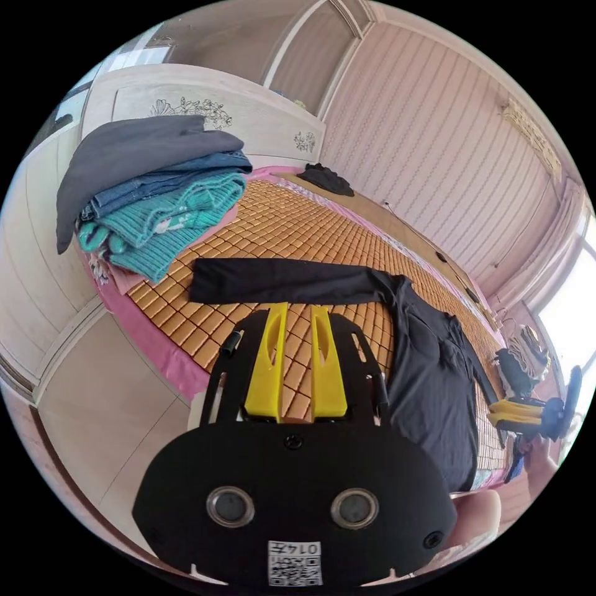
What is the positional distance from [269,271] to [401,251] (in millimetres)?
882

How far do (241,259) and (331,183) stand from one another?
1.391 meters

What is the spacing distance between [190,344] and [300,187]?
3.921 ft

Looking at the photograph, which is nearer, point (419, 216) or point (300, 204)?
point (300, 204)

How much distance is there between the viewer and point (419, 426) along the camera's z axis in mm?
267

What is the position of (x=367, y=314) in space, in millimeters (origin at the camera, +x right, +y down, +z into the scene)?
(174, 28, 430)

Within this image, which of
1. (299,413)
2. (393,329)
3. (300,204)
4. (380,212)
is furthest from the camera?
(380,212)

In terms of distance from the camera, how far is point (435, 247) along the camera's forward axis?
4.973ft

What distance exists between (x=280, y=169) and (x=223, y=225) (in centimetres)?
115.0

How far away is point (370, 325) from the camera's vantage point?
40.7cm

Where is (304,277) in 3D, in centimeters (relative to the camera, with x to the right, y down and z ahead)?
(1.1, -6.2, 42.4)

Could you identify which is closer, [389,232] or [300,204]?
[300,204]

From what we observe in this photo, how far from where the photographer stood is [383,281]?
54.1 cm

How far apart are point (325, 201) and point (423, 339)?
0.975 meters

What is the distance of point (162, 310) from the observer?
0.870ft

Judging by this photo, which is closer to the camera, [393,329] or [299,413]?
[299,413]

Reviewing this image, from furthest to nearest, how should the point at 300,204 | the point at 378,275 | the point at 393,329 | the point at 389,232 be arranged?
1. the point at 389,232
2. the point at 300,204
3. the point at 378,275
4. the point at 393,329

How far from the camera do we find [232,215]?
1.479 feet

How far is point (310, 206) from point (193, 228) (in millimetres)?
713

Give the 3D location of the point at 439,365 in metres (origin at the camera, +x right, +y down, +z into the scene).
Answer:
(0.415, 0.184, 0.401)

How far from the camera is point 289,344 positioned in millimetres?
308

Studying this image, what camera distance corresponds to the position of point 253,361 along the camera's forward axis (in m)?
0.078

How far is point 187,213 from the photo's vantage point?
9.81 inches
